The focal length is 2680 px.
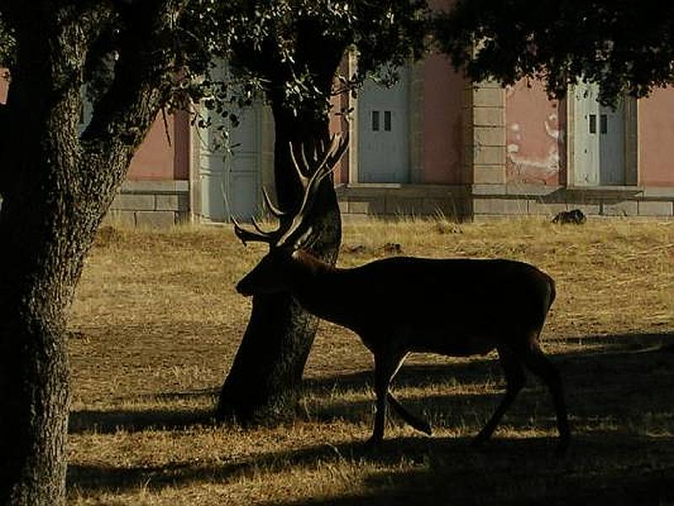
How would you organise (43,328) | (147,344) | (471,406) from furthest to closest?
(147,344) → (471,406) → (43,328)

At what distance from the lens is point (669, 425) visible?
22359 mm

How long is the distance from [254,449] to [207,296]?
2238 centimetres

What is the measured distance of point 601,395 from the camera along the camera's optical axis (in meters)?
26.0

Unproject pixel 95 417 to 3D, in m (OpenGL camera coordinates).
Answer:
(-2.26, -1.53, -25.06)

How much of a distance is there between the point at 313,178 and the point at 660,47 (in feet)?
27.0

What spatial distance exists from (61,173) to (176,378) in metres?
15.6

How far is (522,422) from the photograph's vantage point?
22969mm

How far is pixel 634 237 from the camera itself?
5278 centimetres

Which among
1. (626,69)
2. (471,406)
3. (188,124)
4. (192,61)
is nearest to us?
(192,61)

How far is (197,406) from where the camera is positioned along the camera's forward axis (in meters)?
25.7

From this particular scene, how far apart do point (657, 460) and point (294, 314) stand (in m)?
4.99

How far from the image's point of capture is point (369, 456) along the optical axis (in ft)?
65.7

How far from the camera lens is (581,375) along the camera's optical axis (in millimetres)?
29031

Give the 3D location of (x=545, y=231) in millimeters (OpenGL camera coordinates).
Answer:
(4167, 429, -53562)

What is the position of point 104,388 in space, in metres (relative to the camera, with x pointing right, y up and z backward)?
(-2.52, -1.47, -29.14)

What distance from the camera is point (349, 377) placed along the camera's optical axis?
30.2 m

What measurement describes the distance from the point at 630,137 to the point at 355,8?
41.9m

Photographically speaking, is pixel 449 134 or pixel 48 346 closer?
pixel 48 346

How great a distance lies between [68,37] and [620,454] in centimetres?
655

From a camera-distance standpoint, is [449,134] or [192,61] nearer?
[192,61]

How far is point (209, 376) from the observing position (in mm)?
30844

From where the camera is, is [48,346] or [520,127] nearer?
[48,346]
